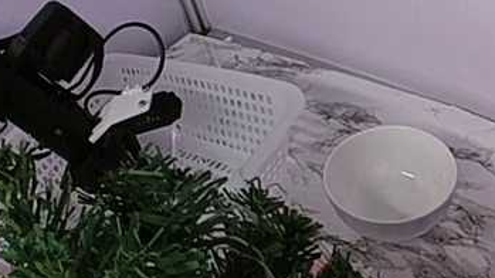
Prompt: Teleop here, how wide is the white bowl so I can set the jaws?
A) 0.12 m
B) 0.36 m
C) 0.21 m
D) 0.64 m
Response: A)

